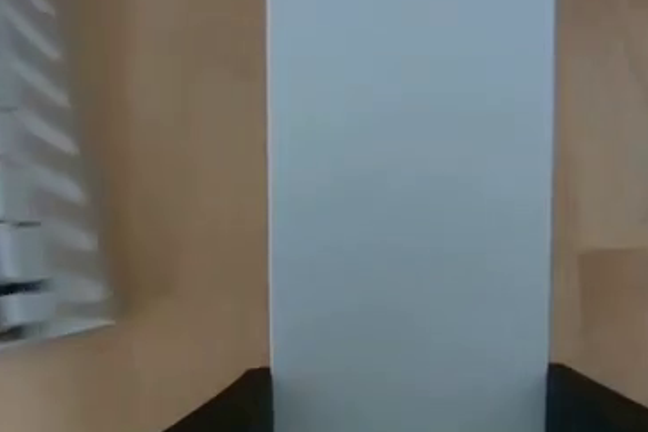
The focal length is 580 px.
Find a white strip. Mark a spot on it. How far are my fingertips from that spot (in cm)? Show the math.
Where the fingertips would meet: at (402, 396), depth ≈ 11.0 cm
White strip: at (409, 66), depth ≈ 9.7 cm
Forward = object depth − fingertip depth = 9.7 − 11.0 = -1.3 cm
Right of the fingertips ≈ 0.0 cm
Down from the fingertips ≈ -5.8 cm
Distance = √(forward² + right² + down²) = √((-1.3)² + 0.0² + (-5.8)²) = 5.9 cm
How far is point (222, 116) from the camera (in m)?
0.170
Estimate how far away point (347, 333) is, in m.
0.102
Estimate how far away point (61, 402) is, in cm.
16.7
